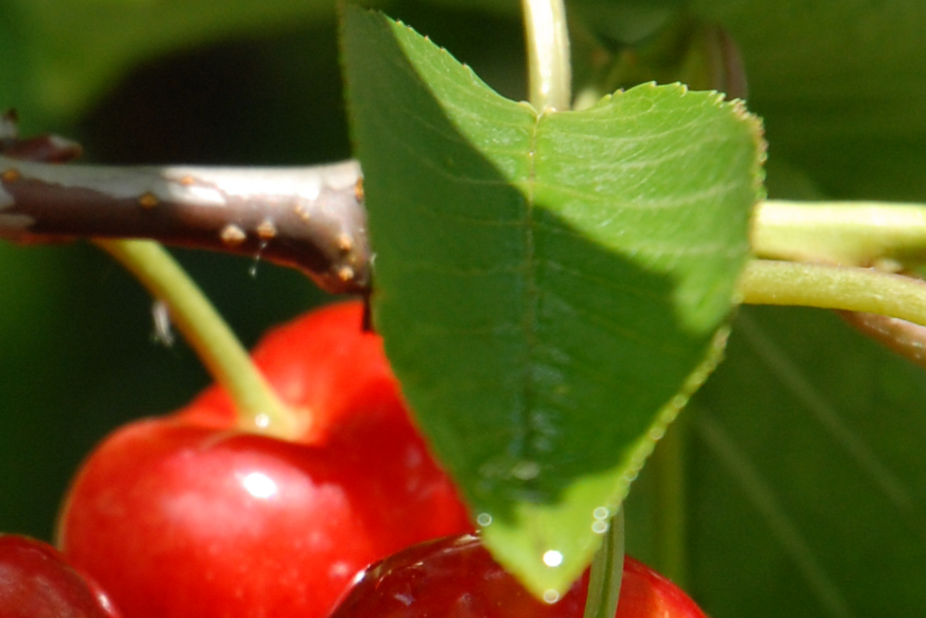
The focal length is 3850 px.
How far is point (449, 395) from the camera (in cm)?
14.7
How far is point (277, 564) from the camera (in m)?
0.19
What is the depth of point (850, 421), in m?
0.21
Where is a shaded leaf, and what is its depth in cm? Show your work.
Pixel: (542, 280)
Opposite edges: (418, 34), (575, 577)
Size in the image = sqrt((575 - 418)**2 + (577 - 34)**2) = 565 px
True size ~ 2.2 cm
Distance from the camera = focal length * true size / size in the image = 3850 * 2.2 / 565 = 15.0 cm
